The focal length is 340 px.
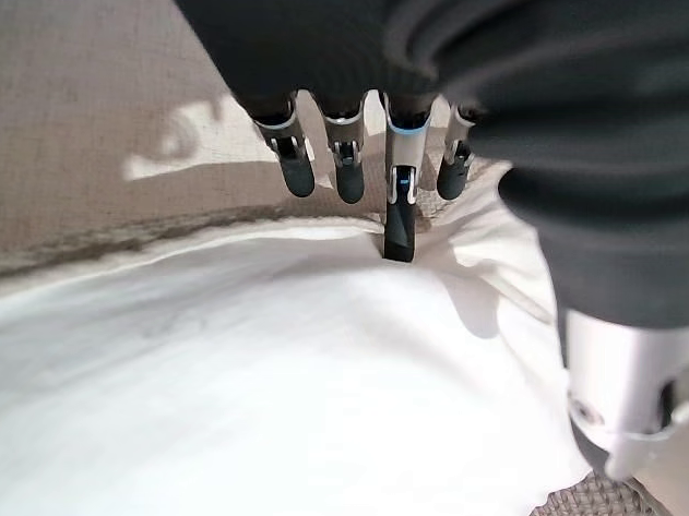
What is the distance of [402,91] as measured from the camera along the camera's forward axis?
0.102 meters

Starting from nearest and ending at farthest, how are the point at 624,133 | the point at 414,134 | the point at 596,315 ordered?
the point at 624,133
the point at 596,315
the point at 414,134

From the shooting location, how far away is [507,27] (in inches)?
2.48

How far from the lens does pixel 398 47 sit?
0.081 meters

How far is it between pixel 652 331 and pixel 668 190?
44 mm

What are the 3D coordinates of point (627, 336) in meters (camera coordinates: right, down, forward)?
(0.079, 0.022, 0.093)

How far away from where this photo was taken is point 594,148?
6.5 cm

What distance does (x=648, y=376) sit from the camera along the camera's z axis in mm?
97

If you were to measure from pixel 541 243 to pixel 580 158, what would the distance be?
0.093 ft

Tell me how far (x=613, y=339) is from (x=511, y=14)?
89mm

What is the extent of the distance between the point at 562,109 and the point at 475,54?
20 millimetres

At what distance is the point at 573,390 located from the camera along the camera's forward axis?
0.116 meters

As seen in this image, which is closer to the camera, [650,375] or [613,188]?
[613,188]

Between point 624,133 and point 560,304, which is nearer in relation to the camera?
point 624,133

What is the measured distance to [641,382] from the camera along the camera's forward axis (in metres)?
0.099

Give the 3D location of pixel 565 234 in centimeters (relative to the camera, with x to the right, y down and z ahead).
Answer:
(5.3, -0.6, 8.2)

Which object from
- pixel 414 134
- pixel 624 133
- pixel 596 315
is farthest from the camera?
pixel 414 134

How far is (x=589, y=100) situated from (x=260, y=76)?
0.080 metres

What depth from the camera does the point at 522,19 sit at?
60 mm

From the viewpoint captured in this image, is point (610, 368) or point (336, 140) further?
point (336, 140)

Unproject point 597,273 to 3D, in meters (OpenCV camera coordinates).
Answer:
(0.064, 0.004, 0.086)

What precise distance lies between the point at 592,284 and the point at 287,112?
4.74 inches

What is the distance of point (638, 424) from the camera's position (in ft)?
0.353
